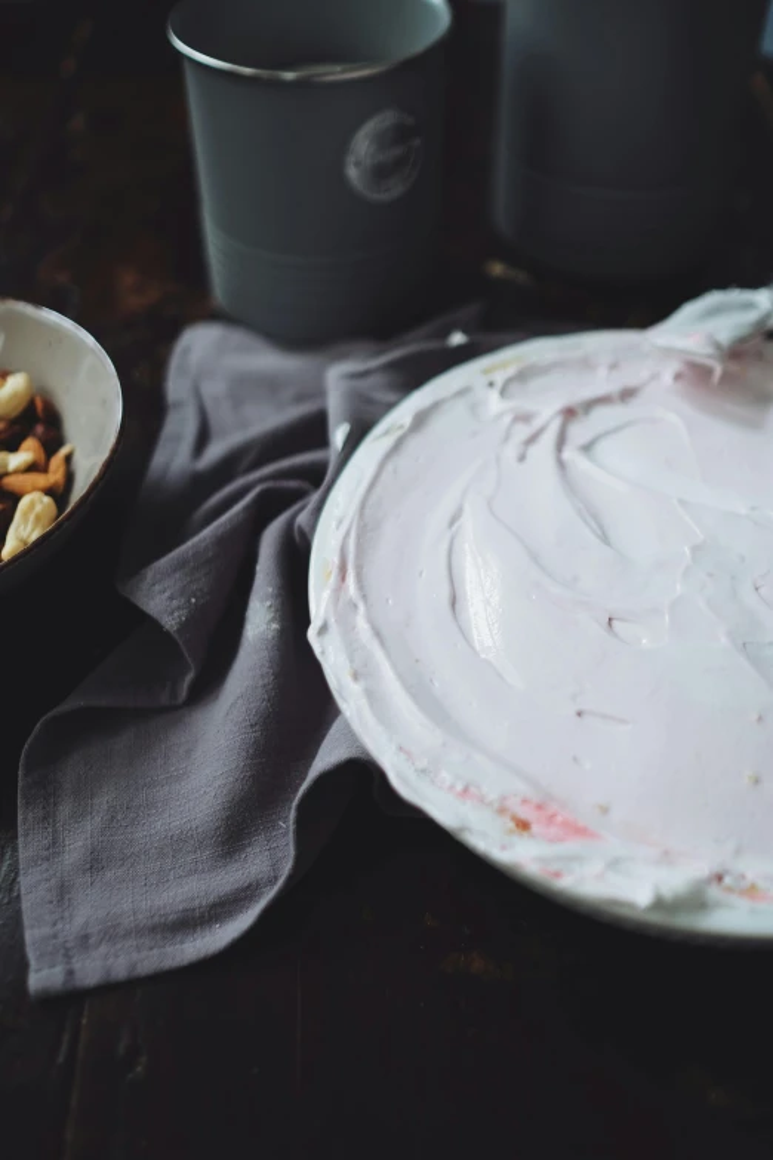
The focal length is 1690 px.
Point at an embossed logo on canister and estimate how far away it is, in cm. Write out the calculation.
Pixel: (385, 156)
Edges: (367, 199), (402, 113)
Apparent size = √((402 − 367)² + (199 − 113)²) = 93 px
True size ≈ 4.3 cm
Depth = focal length × true size / apparent size = 1690 × 4.3 / 93 = 78.1 cm
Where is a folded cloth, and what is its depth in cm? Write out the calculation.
Pixel: (209, 667)
Edges: (102, 981), (316, 353)
Apparent size = √((316 − 102)² + (981 − 353)²) = 663 px
True size ≈ 26.1 cm
Depth = focal length × true size / apparent size = 1690 × 26.1 / 663 = 66.5 cm
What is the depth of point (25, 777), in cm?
64.3
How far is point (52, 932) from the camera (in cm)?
60.3
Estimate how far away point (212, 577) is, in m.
0.700
